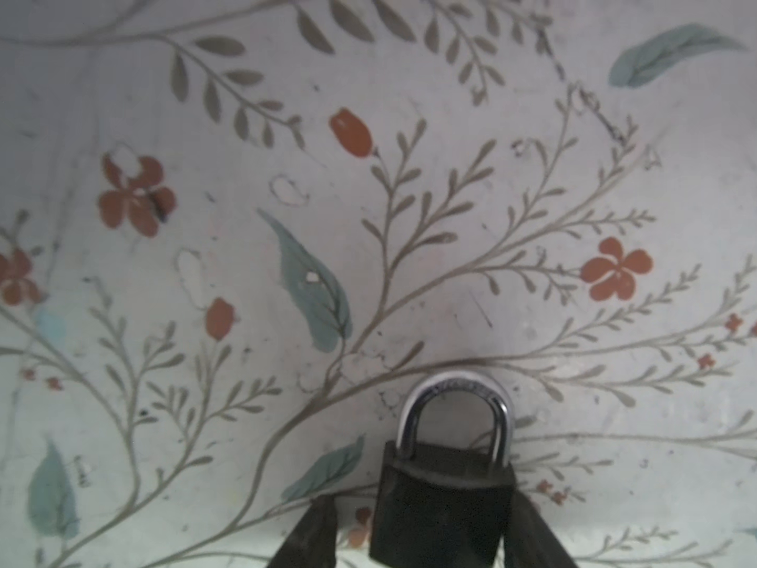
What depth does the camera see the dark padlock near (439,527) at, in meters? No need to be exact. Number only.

0.08

